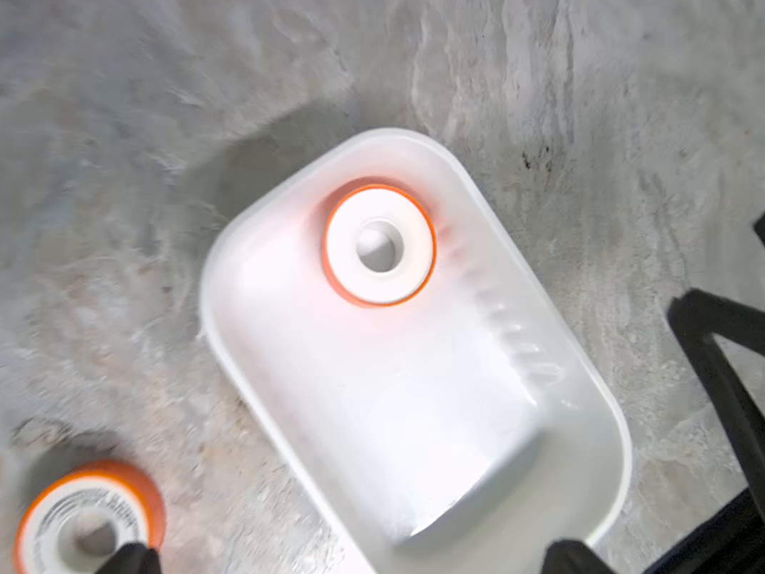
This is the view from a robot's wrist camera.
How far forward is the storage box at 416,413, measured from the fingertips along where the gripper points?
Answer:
18.3 centimetres
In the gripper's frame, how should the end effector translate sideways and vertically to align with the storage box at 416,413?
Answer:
right: 4.2 centimetres and down: 12.4 centimetres
